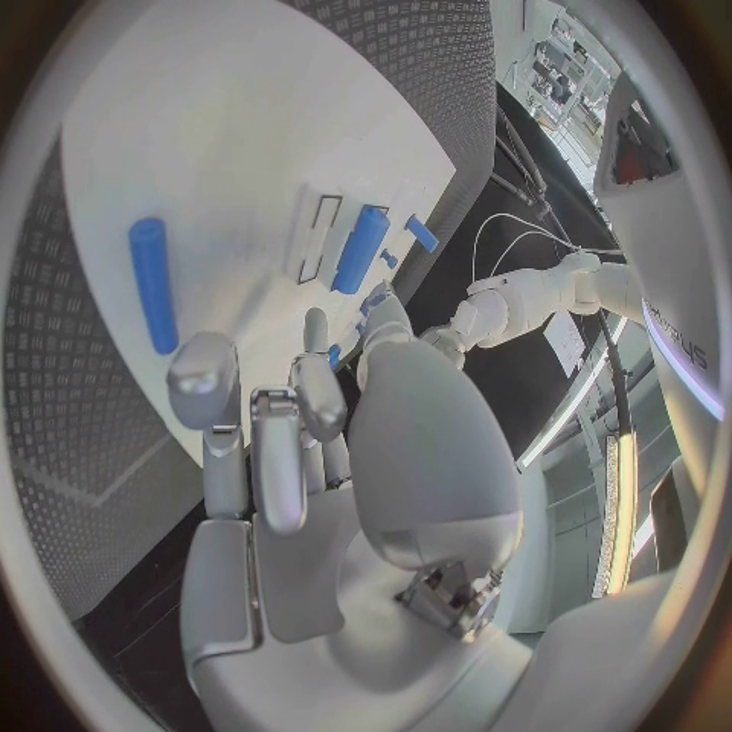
Guess how far the spot at (386, 202) is from the lens. (Unit: metres)
about 0.17 m
What's the depth to the spot at (314, 263) in metres?
about 0.14 m
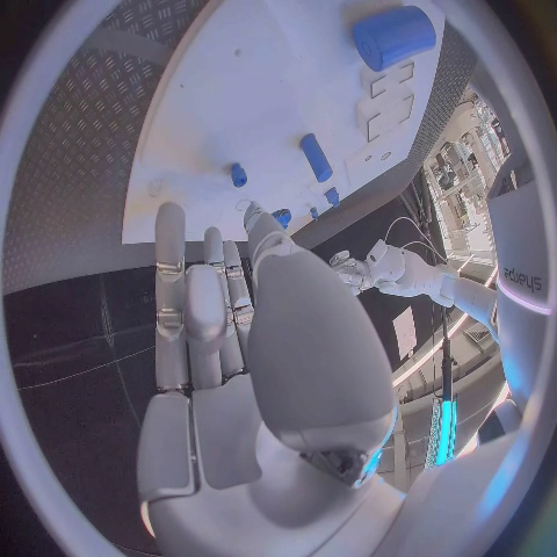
Guess how far the spot at (246, 142) is from the lens. (Unit: metres)
about 0.12 m
What's the depth to the spot at (276, 135) in metres?
about 0.12 m
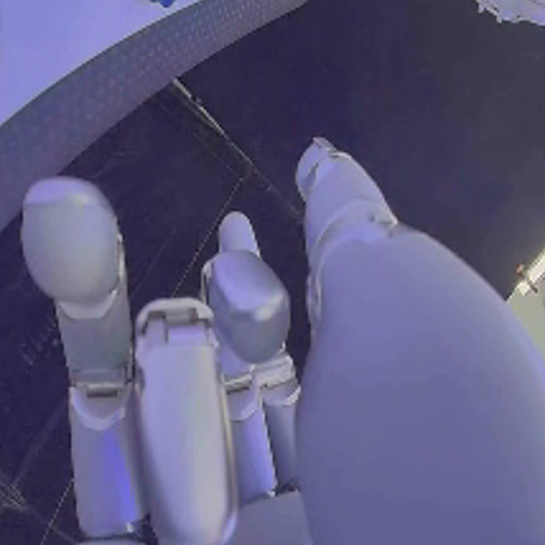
Guess how far the spot at (235, 57) is from the lens. (Unit: metres)
about 0.85 m
What's the depth to the spot at (222, 6) in metres?
about 0.33 m
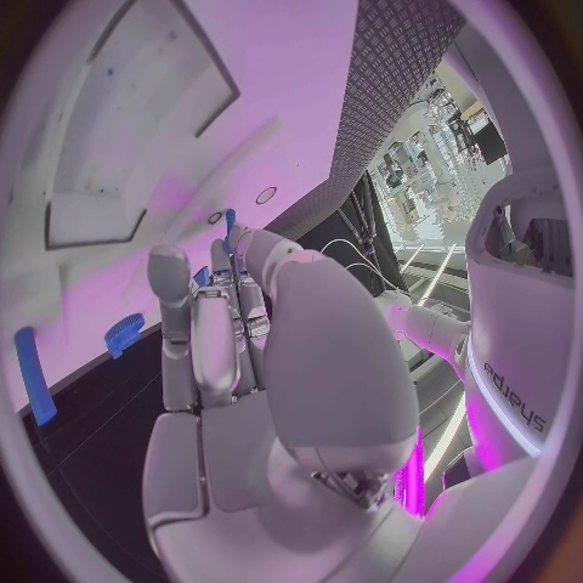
Guess how far the spot at (392, 150) is from the lens. (Unit: metres)
about 2.33 m
What's the depth to the spot at (250, 130) in metres?
about 0.07 m
